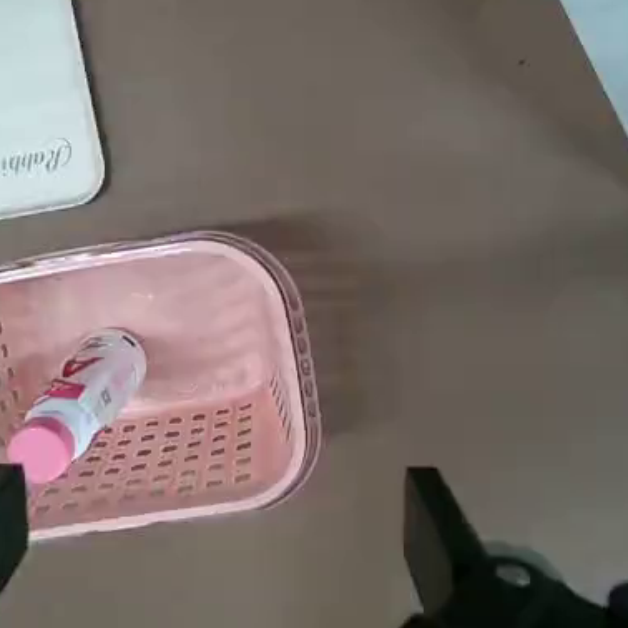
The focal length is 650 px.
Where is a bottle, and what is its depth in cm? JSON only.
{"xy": [102, 377], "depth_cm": 49.0}
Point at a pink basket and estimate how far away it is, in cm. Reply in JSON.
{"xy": [220, 432], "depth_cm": 55.1}
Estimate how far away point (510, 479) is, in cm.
62.0
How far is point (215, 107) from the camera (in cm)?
57.0
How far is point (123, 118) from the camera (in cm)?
57.3
